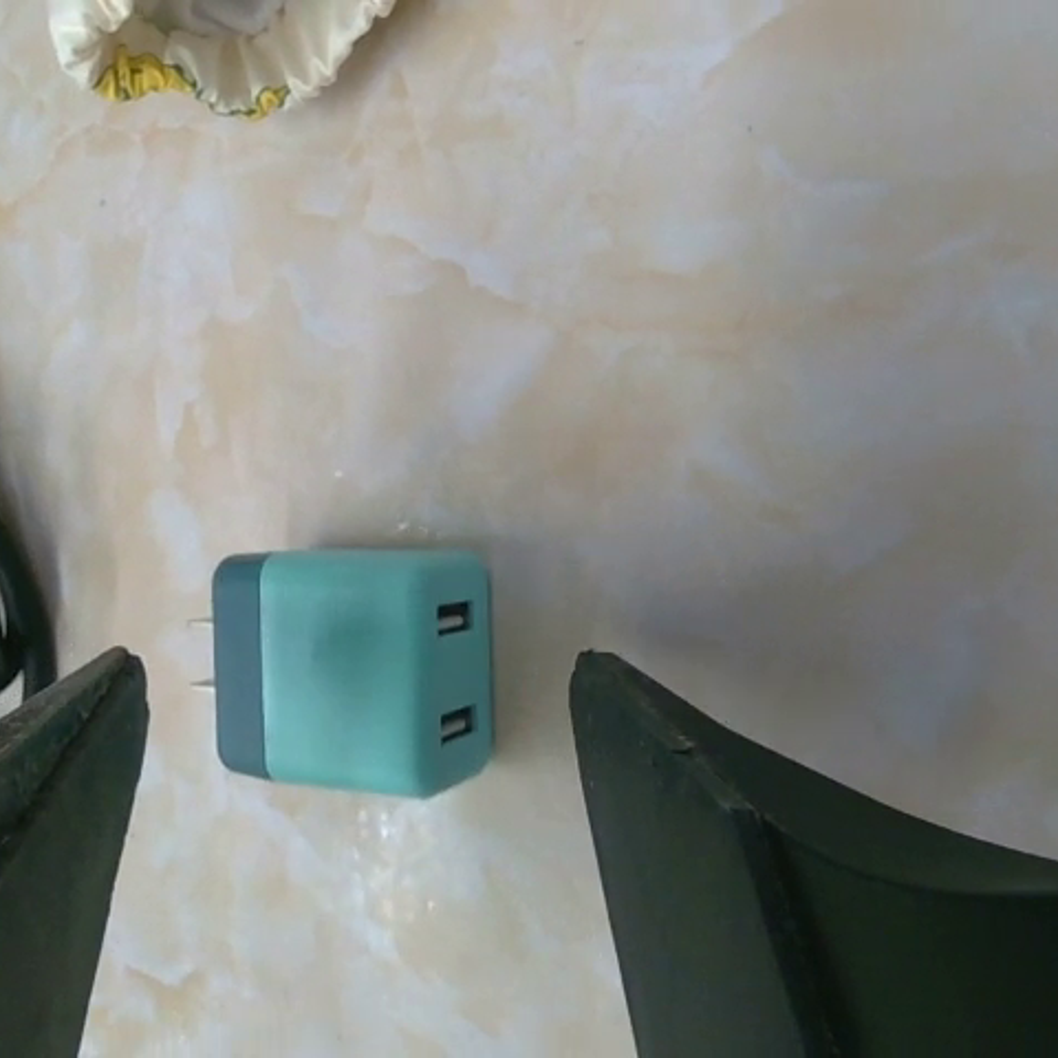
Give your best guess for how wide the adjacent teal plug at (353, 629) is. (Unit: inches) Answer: 1.9
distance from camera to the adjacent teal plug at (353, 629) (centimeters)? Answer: 15.8
